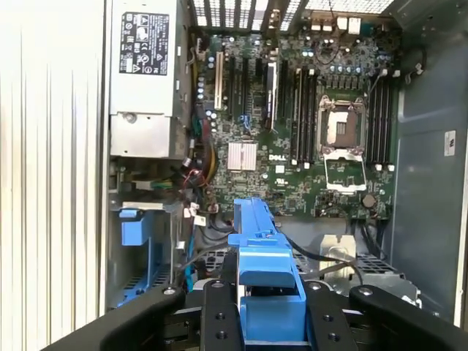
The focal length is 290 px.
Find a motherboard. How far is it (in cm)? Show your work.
Pixel: (300, 106)
Edges: (293, 214), (297, 33)
Size in the image = √((297 − 293)² + (214 − 33)²) = 181 px
Physical size ≈ 28.9 cm
Distance = focal length × physical size / size in the image = 290 × 28.9 / 181 = 46.3 cm
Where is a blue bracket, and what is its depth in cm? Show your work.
Pixel: (272, 317)
Edges: (238, 275), (295, 266)
Size in the image = √((295 − 238)² + (275 − 266)²) = 58 px
Physical size ≈ 2.2 cm
Distance = focal length × physical size / size in the image = 290 × 2.2 / 58 = 11.0 cm
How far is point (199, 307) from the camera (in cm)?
10.5
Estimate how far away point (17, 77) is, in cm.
30.2
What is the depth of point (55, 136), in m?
0.31
